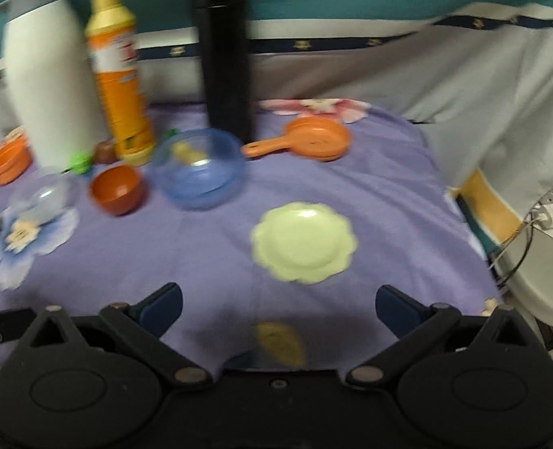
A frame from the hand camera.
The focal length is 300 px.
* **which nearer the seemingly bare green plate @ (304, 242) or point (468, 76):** seemingly bare green plate @ (304, 242)
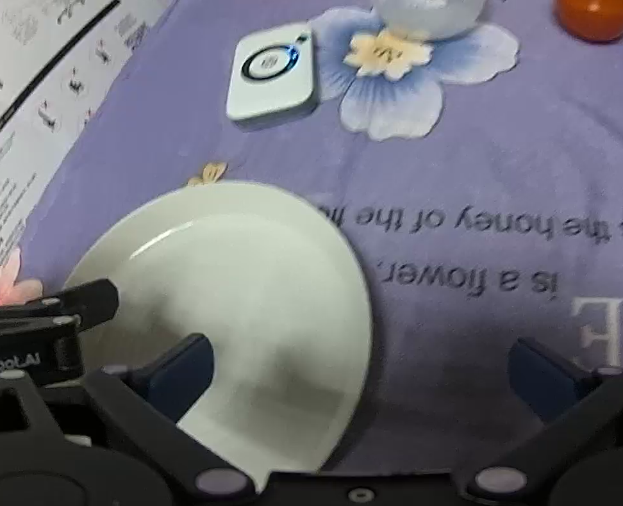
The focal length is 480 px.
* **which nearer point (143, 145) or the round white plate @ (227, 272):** round white plate @ (227, 272)
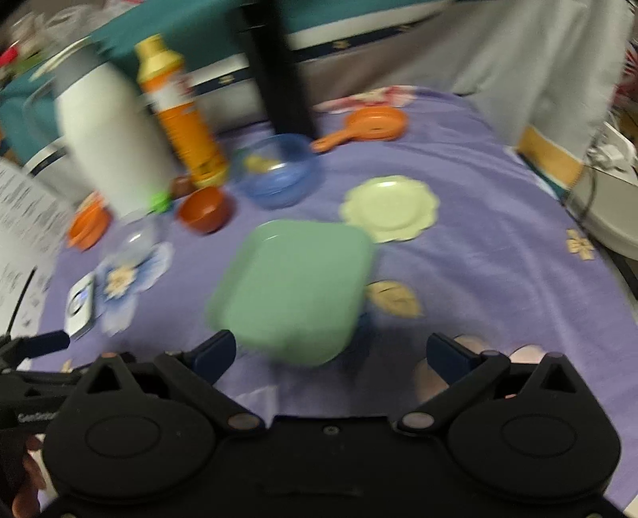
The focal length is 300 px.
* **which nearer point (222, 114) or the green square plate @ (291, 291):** green square plate @ (291, 291)
